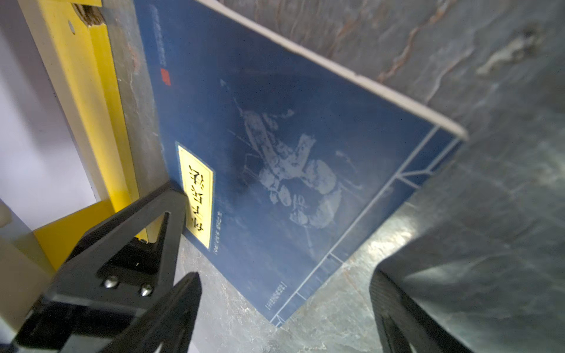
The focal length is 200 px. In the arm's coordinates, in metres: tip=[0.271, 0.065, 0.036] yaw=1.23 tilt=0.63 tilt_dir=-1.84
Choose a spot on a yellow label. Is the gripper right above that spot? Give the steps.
Yellow label: at (197, 175)
Spot straight below the gripper: (309, 246)
Error right in the picture ≈ -0.094 m
Error up in the picture ≈ 0.014 m
Picture right, in the arm's axes = (cos(yaw), sin(yaw)) = (cos(1.23), sin(1.23)) = (0.334, 0.942)
Picture up, in the arm's axes = (-sin(yaw), cos(yaw)) = (-0.942, 0.334)
Move = error right × picture right + error up × picture up = -0.094 × (0.334, 0.942) + 0.014 × (-0.942, 0.334) = (-0.045, -0.084) m
Goal = tip + move = (0.271, 0.065) + (-0.045, -0.084) = (0.226, -0.019) m
Distance to move = √((-0.045)² + (-0.084)²) = 0.095 m
Lined up (within 0.02 m)? 0.095 ≥ 0.02, so no
